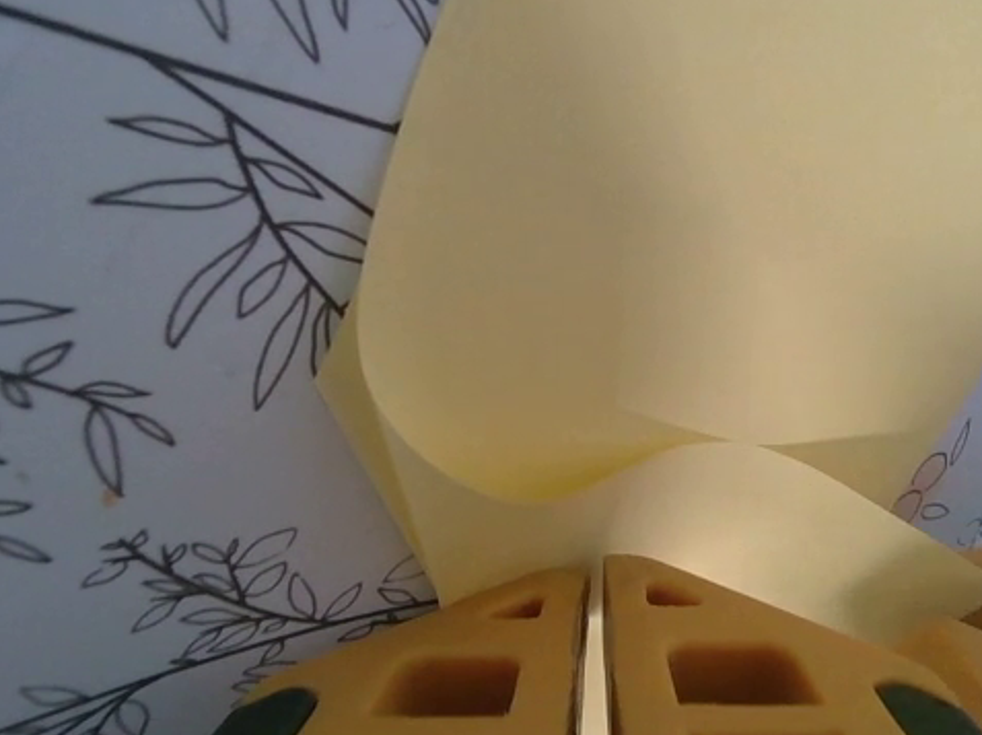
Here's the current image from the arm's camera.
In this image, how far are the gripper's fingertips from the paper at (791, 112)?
0.058 metres
